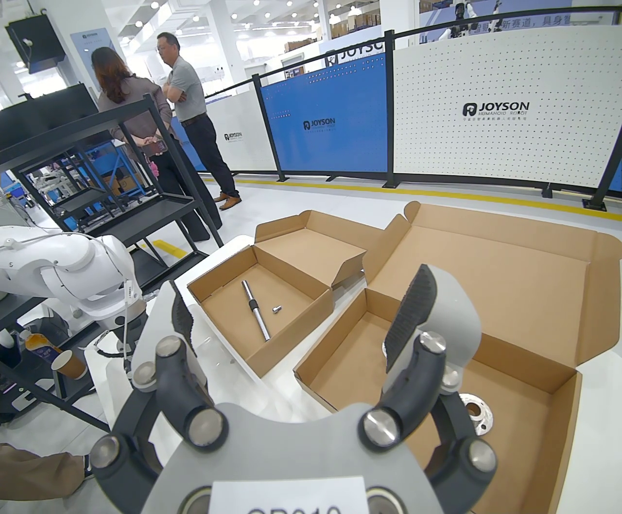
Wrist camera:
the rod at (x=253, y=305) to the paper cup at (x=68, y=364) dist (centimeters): 62
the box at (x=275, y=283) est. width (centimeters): 22
